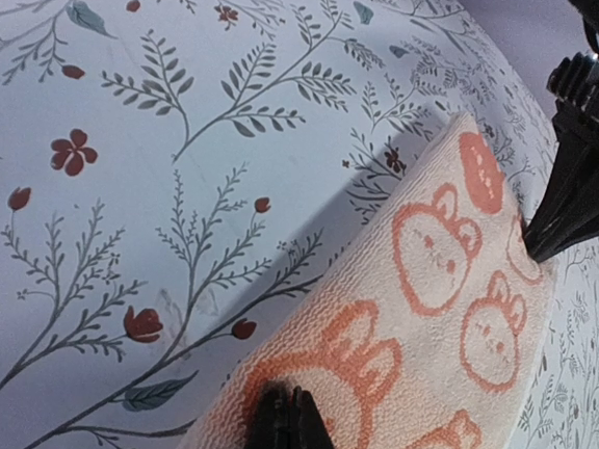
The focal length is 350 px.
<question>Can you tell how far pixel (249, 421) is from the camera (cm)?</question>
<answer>8.4cm</answer>
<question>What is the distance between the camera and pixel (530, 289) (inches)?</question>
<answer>7.0in</answer>
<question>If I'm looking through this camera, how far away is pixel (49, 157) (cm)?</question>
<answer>9.3cm</answer>
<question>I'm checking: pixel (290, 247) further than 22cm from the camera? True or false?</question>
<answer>False</answer>
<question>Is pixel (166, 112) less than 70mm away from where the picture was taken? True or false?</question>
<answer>False</answer>
